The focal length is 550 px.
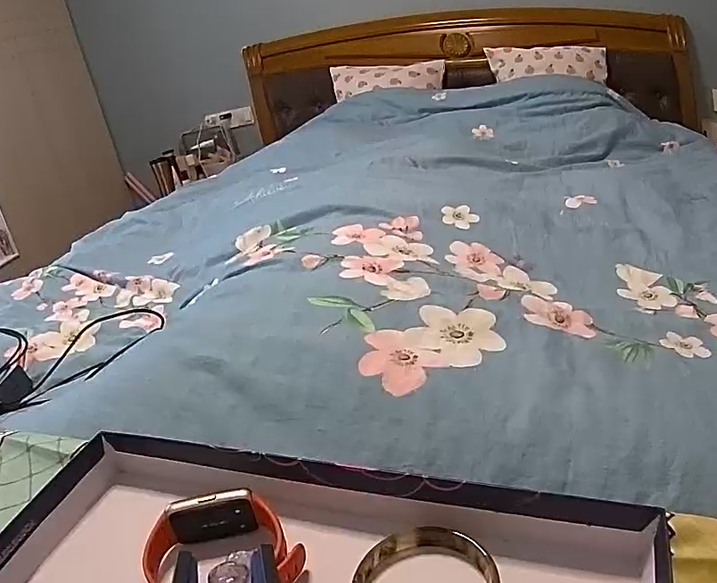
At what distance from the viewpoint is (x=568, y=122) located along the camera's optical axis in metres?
1.504

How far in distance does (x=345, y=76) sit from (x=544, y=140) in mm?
896

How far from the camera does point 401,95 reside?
6.088 feet

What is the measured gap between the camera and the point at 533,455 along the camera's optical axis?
1.238ft

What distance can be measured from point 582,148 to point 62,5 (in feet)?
8.354

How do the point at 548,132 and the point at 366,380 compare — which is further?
the point at 548,132

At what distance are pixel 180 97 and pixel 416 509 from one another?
103.82 inches

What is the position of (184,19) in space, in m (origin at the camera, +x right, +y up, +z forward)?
(-0.708, 1.332, 2.288)

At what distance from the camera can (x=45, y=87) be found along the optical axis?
90.01 inches

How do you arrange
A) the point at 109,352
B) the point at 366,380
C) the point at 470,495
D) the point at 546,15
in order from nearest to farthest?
the point at 470,495 < the point at 366,380 < the point at 109,352 < the point at 546,15

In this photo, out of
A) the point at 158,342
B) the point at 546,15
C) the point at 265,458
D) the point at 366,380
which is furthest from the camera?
the point at 546,15

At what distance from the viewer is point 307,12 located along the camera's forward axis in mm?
2127

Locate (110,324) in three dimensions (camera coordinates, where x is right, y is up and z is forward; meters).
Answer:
(-0.378, -0.041, 0.781)

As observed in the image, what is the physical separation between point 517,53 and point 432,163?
0.933 m

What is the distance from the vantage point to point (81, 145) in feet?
8.197

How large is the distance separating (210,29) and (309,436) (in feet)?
7.746

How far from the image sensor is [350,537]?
0.231 meters

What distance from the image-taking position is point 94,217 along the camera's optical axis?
8.437 ft

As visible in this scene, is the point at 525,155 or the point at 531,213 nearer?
the point at 531,213

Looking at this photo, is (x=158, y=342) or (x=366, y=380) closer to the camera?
(x=366, y=380)

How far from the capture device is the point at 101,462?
0.916ft

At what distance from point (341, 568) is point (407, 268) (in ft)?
1.488

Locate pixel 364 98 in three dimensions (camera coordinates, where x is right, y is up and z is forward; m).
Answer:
(0.052, 0.695, 1.897)
